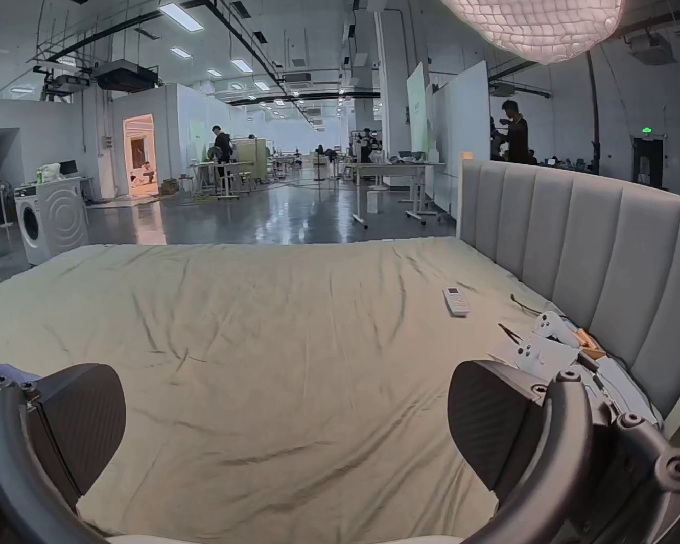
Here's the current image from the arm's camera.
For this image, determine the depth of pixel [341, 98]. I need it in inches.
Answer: 266.3 in
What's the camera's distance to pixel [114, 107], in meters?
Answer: 5.352 m
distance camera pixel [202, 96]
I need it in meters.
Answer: 6.279 m
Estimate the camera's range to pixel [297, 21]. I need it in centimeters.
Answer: 577.6 cm
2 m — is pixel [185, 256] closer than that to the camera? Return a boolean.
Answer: true
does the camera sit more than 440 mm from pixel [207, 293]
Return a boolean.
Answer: true
